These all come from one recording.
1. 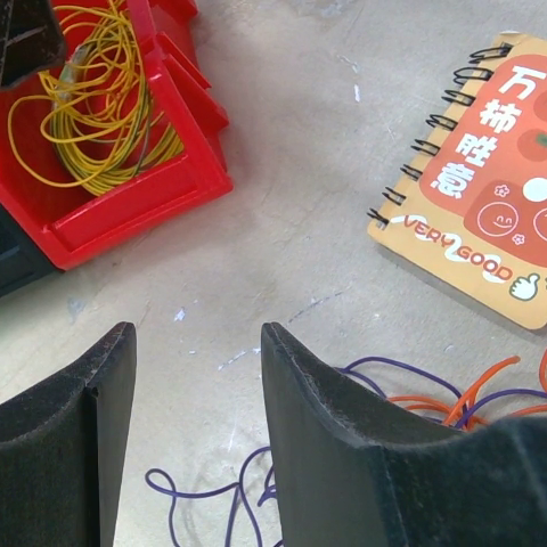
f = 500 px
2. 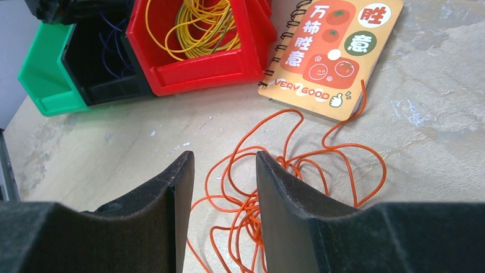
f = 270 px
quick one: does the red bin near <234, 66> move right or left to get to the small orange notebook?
Right

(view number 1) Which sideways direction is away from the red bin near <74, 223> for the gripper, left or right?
Right

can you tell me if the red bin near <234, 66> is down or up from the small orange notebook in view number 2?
Down

